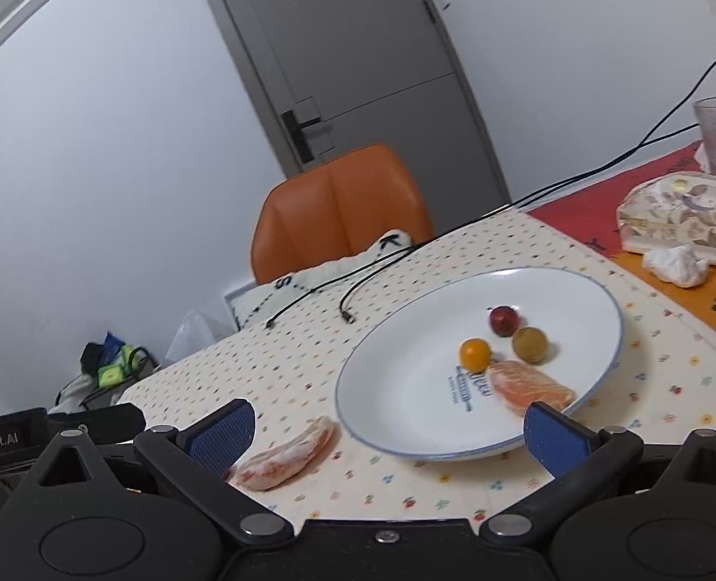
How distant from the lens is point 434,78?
1.651 metres

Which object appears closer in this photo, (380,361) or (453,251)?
(380,361)

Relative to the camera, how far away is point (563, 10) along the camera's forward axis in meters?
0.809

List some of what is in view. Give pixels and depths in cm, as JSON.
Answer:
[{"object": "dark red fruit", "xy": [503, 321], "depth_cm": 31.7}, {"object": "tissue box", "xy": [686, 212], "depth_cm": 27.6}, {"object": "brownish fruit", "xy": [531, 345], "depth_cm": 27.1}, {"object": "orange fruit", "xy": [475, 353], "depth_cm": 29.4}, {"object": "peeled citrus segment", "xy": [531, 390], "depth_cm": 22.7}, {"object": "white plate", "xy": [404, 393], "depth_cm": 31.8}]

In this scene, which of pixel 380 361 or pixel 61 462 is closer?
pixel 61 462

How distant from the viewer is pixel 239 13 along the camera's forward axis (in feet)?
4.836

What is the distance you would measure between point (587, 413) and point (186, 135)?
6.026 ft

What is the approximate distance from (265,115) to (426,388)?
1.623m

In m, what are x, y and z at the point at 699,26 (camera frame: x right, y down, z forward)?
(0.596, -0.486, 0.449)

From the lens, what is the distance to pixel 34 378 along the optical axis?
191.1 centimetres

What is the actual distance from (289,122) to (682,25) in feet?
4.875

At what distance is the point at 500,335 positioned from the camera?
1.056ft

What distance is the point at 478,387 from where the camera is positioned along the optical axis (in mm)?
288

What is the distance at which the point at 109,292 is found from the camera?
182.0 cm

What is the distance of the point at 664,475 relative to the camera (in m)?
0.058

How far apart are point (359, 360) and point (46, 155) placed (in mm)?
2091

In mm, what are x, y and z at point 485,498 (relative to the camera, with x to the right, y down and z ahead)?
(70, 116, 206)

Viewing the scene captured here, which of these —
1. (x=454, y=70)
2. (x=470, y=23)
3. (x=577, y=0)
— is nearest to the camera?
(x=577, y=0)
